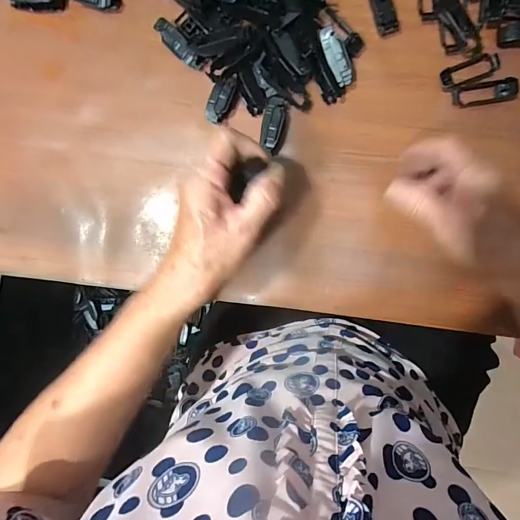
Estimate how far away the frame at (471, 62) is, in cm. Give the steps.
Opposite edges: (439, 81), (500, 60)
Real size ≈ 5.8 cm
Size in pixels = √((500 - 439)² + (81 - 60)²) = 65 px
Focal length ≈ 360 px
Distance = focal length × real size / size in pixels = 360 × 5.8 / 65 = 32.1 cm
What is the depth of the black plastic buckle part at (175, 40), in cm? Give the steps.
Opposite edges: (156, 20), (202, 68)
Real size ≈ 6.0 cm
Size in pixels = √((202 - 156)² + (68 - 20)²) = 66 px
Distance = focal length × real size / size in pixels = 360 × 6.0 / 66 = 32.7 cm
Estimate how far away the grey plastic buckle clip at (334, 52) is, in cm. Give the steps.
Opposite edges: (323, 27), (349, 85)
Real size ≈ 5.6 cm
Size in pixels = √((349 - 323)² + (85 - 27)²) = 64 px
Distance = focal length × real size / size in pixels = 360 × 5.6 / 64 = 31.5 cm
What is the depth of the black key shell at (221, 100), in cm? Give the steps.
Opposite edges: (232, 76), (215, 124)
Real size ≈ 4.6 cm
Size in pixels = √((232 - 215)² + (124 - 76)²) = 51 px
Distance = focal length × real size / size in pixels = 360 × 4.6 / 51 = 32.5 cm
